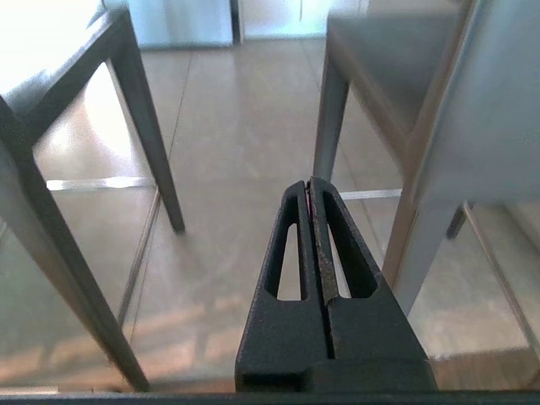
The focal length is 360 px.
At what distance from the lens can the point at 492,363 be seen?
0.716m

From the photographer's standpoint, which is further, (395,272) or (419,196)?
(395,272)

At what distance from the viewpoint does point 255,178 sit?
45.33 inches

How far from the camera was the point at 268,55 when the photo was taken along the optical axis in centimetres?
182.1

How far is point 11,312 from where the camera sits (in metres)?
0.816

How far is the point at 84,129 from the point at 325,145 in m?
1.036

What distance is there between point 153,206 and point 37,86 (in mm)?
671

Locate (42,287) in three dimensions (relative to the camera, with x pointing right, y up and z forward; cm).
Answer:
(-53.6, -20.0, 86.6)

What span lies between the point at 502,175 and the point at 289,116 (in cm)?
117.1

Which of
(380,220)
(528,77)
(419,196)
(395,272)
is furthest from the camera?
(380,220)

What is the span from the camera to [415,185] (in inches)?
12.04

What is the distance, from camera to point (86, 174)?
1173mm

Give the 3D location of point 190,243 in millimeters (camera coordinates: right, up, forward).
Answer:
(-207, -109, 958)

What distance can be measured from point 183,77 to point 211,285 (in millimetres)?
1144

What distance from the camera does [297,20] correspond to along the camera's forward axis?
6.360 feet

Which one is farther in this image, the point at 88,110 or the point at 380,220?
the point at 88,110

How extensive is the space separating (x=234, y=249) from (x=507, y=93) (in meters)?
0.770

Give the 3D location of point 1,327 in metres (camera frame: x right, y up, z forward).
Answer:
(-0.575, -0.269, 0.789)

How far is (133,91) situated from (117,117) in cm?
82.0

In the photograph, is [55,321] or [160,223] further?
[160,223]

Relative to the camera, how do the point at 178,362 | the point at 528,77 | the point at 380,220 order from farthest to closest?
the point at 380,220 → the point at 178,362 → the point at 528,77

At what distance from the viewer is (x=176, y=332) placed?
0.779m

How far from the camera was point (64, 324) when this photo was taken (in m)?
0.794
